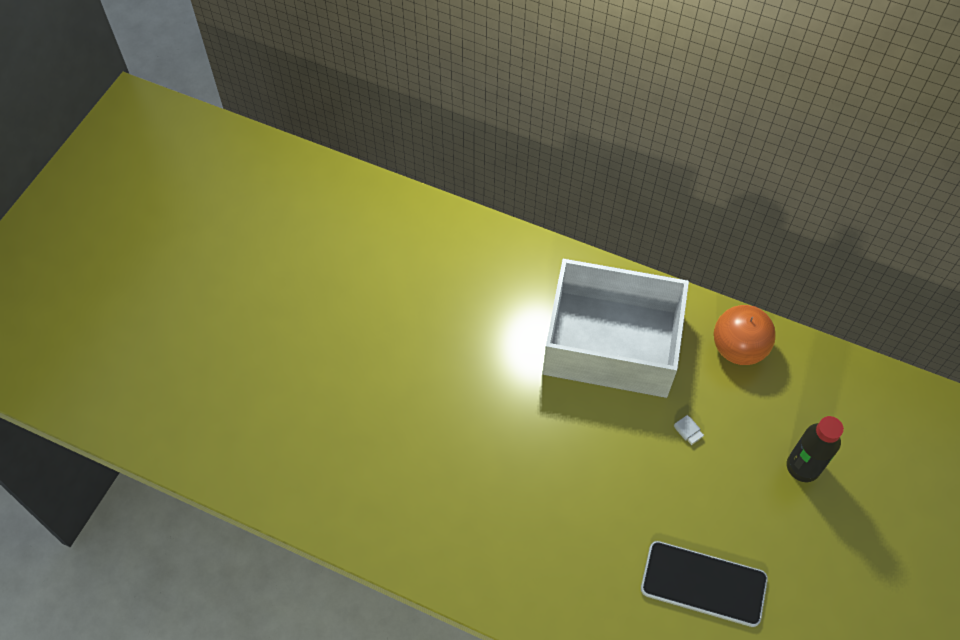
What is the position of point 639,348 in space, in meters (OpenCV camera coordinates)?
(0.225, 0.040, 1.518)

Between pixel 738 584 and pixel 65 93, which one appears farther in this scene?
pixel 65 93

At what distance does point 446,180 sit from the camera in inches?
80.17

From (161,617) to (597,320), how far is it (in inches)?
45.64

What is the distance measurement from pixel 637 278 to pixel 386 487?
446 millimetres

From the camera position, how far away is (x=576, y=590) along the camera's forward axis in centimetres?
135.0

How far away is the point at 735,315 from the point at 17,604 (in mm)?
1552

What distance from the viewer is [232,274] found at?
5.178 feet

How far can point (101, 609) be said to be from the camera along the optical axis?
2.144 meters

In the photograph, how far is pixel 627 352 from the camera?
151.4 centimetres

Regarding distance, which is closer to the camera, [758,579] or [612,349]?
[758,579]

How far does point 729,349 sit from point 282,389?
2.017ft

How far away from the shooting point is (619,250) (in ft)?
6.503

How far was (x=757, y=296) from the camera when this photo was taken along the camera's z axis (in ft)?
6.288

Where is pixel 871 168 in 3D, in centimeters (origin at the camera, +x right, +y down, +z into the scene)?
(56.3, -21.8, 154.8)

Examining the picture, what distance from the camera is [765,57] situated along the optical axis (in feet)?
4.804

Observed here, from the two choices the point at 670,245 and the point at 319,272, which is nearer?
the point at 319,272

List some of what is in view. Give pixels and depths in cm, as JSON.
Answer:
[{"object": "phone", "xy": [704, 583], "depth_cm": 134.7}, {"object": "bottle", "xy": [815, 449], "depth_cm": 134.5}]
